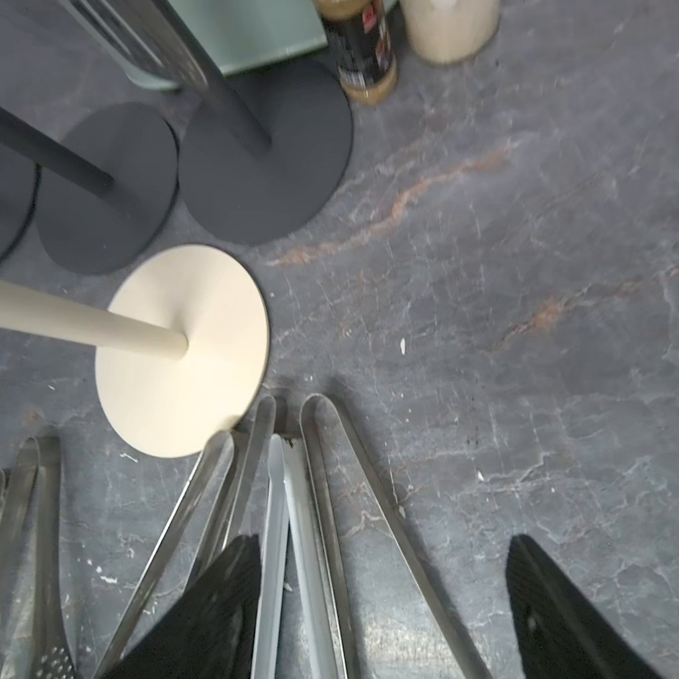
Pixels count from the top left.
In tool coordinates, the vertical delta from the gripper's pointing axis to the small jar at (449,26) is 0.144 m up.
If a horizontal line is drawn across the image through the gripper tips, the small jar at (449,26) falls above it.
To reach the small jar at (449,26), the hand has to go right.
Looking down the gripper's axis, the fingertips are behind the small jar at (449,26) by 0.230 m.
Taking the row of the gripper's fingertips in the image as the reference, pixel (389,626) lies below it.
